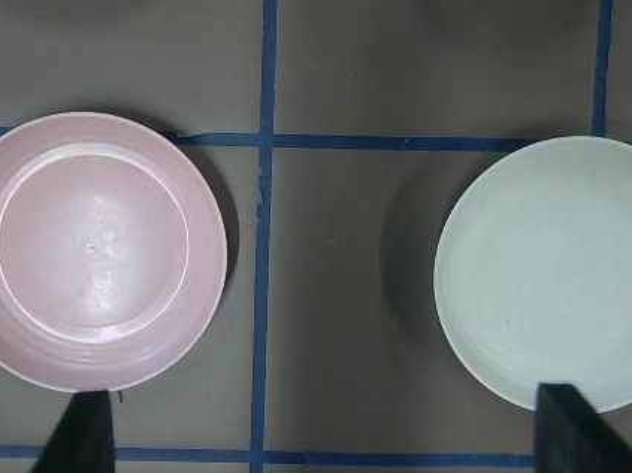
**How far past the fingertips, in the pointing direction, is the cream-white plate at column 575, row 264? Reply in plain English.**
Around 0.344 m to go.

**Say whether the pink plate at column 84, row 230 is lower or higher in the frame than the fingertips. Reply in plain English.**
In the frame, the pink plate at column 84, row 230 appears higher than the fingertips.

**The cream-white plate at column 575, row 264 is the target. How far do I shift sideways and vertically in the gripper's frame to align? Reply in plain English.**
It's 0.212 m to the right and 0.062 m down.

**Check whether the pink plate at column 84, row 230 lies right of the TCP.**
no

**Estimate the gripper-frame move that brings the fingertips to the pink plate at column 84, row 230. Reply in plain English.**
The hand-frame displacement from the fingertips to the pink plate at column 84, row 230 is 0.149 m to the left, 0.038 m down and 0.349 m forward.

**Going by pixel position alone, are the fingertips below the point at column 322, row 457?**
No.

